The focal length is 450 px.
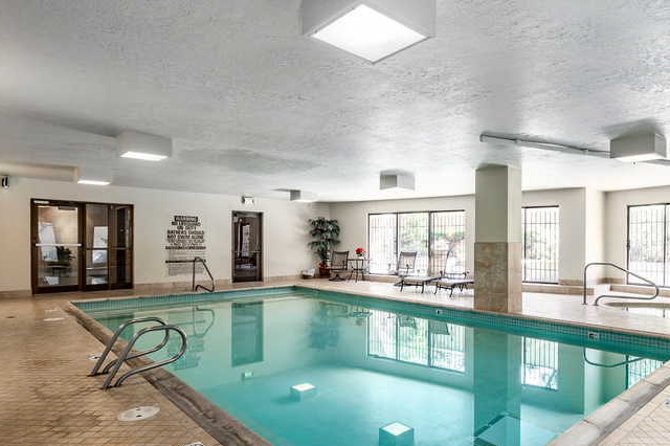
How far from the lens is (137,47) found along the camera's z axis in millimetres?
3144

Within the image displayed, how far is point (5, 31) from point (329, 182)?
6.79 m

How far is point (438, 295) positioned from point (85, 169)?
6.84 meters

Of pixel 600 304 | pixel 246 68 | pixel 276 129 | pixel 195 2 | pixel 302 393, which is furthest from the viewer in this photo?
pixel 600 304

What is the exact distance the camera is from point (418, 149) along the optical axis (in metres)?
5.87

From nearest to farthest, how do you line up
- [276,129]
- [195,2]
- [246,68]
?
[195,2], [246,68], [276,129]

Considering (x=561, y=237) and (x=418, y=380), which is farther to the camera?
(x=561, y=237)

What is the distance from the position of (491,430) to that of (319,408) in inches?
57.9

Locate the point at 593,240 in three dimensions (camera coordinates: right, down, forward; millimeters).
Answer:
(5949, 392, 9476)

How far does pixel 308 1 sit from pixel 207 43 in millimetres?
1020

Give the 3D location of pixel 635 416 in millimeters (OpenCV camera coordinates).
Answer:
(2030, 1303, 2670)

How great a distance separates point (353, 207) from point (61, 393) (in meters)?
10.7

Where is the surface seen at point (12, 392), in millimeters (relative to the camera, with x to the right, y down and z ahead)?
(-2432, 1318, 3812)

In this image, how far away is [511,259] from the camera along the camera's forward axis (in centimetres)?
694

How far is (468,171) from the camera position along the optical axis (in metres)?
7.38

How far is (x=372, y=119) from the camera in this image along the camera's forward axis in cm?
460

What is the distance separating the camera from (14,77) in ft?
12.7

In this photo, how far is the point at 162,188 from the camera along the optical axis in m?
11.4

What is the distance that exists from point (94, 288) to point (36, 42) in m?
8.81

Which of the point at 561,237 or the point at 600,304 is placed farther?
the point at 561,237

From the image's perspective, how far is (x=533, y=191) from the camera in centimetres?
1015

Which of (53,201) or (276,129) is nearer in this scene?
(276,129)

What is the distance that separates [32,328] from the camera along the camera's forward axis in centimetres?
657
